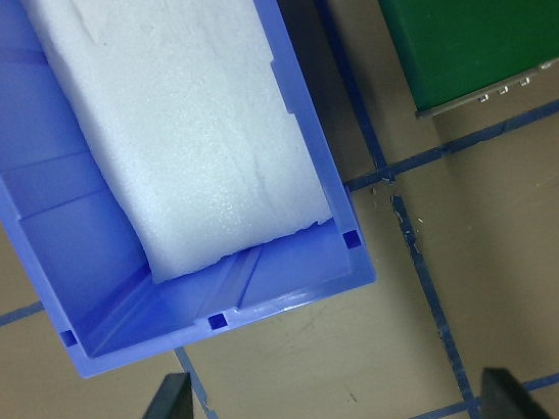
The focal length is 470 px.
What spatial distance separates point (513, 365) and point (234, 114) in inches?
13.25

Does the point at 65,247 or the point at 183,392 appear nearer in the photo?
the point at 183,392

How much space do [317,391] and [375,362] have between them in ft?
0.21

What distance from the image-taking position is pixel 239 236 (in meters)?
0.39

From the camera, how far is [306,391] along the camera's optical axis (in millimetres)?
453

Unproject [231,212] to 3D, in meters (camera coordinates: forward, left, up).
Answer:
(0.386, 0.039, -0.002)

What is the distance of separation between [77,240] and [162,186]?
0.261ft

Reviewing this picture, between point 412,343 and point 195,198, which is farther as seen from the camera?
point 412,343

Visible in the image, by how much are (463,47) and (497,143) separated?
11.2cm

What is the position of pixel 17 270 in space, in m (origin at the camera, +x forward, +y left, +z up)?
(0.452, 0.245, -0.057)

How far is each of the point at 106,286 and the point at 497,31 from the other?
32.2cm

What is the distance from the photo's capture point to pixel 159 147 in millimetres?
380

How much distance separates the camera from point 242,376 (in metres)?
0.46

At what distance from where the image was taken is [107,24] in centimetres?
36.6

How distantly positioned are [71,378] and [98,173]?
221mm

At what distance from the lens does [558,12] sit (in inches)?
11.73

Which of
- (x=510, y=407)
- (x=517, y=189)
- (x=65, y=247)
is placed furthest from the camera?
(x=517, y=189)

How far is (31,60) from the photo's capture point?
360 millimetres

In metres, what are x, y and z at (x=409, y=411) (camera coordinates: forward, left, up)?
(0.448, -0.124, -0.193)

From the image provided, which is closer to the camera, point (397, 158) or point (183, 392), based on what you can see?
point (183, 392)

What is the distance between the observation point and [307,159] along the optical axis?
0.37 meters

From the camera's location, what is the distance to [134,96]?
1.228ft

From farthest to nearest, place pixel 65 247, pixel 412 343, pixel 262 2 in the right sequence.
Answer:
pixel 412 343, pixel 65 247, pixel 262 2
